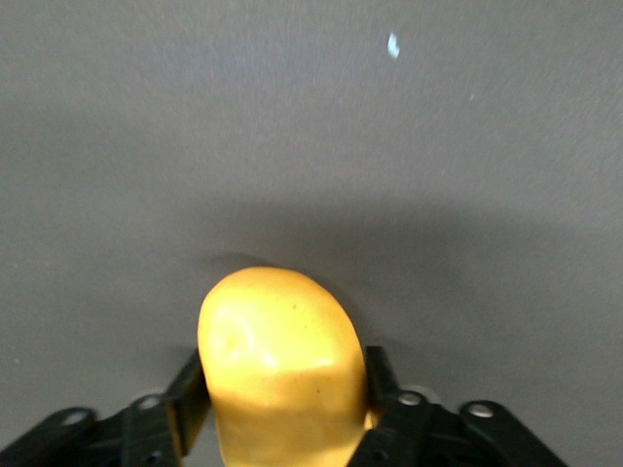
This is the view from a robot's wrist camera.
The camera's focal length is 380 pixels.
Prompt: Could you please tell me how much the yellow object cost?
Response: I'm sorry, but the photo can't show what it cost, so I can't tell.

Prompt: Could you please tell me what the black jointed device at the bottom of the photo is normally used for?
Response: It is a gripper, normally used for grasping and holding objects.

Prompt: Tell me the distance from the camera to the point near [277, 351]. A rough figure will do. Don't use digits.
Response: twelve centimetres

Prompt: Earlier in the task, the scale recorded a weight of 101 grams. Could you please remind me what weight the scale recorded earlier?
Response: 101 grams

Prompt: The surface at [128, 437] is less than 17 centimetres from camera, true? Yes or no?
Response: yes

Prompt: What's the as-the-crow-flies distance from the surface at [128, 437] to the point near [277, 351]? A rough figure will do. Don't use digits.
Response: five centimetres

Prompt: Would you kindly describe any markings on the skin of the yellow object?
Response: Its smooth, shiny surface has a few tiny dark specks.

